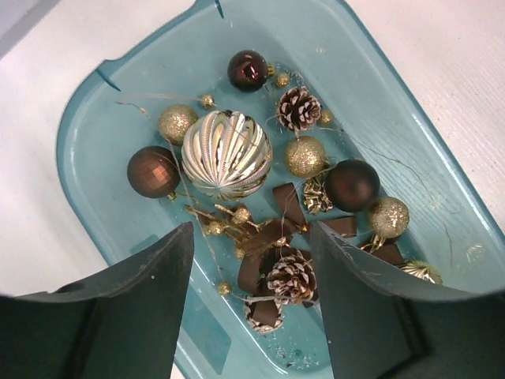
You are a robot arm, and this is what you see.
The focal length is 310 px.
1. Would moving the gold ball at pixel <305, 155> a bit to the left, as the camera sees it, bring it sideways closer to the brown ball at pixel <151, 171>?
Yes
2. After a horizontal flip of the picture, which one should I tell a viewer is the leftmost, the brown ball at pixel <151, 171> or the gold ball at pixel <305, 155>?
The gold ball
